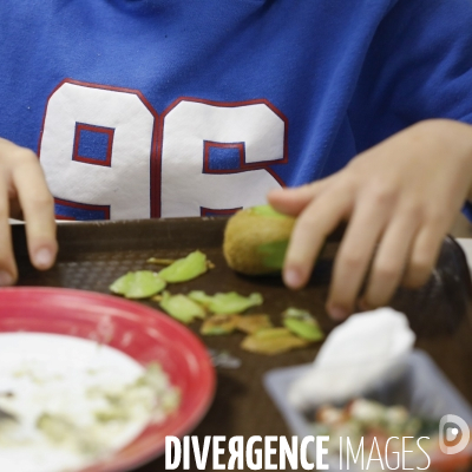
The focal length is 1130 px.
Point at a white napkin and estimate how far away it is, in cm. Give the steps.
Location: (355, 359)
Opposite edges: (293, 404), (407, 320)
Apparent size = sqrt((407 - 293)**2 + (404 - 320)**2) = 142 px
True size ~ 7.0 cm
Distance from the camera = focal length * true size / apparent size = 1130 * 7.0 / 142 = 55.7 cm
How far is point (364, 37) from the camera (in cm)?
89.3
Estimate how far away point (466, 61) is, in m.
0.89
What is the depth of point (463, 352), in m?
0.64
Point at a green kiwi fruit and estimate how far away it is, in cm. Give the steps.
Location: (257, 240)
Opposite edges: (234, 269), (277, 212)
Apparent size = sqrt((277 - 234)**2 + (269 - 212)**2) = 71 px
True size ~ 4.5 cm
Distance from the camera = focal length * true size / apparent size = 1130 * 4.5 / 71 = 71.6 cm
